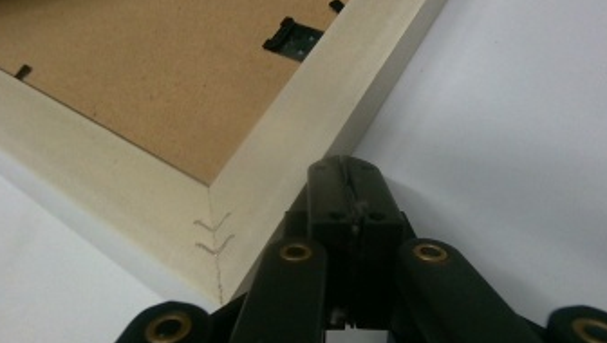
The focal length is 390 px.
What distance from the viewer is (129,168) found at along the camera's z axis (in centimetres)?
10.0

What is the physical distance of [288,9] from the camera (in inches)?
5.34

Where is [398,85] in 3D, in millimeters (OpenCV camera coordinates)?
(32, -29, 133)

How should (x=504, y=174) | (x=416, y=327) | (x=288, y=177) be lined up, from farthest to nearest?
1. (x=504, y=174)
2. (x=288, y=177)
3. (x=416, y=327)

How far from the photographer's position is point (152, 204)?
9.4 centimetres

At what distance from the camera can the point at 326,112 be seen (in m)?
0.098

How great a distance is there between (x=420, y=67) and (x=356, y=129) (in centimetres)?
4.7

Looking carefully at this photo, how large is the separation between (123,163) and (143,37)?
0.228 feet

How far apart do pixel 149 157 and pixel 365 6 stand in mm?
76

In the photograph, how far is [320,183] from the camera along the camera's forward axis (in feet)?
0.274

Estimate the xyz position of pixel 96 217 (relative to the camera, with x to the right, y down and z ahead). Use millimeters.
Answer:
(-52, 12, 99)

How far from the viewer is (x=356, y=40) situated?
0.108 meters

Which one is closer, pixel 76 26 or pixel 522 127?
pixel 522 127

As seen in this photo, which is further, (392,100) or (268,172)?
(392,100)

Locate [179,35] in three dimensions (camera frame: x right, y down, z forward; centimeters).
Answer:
(-4.6, -5.0, 14.4)

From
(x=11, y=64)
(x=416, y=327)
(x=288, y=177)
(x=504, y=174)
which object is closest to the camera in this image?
(x=416, y=327)

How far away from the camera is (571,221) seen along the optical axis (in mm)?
104

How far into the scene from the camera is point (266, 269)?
0.213 ft

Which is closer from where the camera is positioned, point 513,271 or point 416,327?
point 416,327

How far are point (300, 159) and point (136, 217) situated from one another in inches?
1.71

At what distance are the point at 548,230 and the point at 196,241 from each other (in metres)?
0.090

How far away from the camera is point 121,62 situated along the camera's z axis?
0.140m

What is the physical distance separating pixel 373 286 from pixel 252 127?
54mm
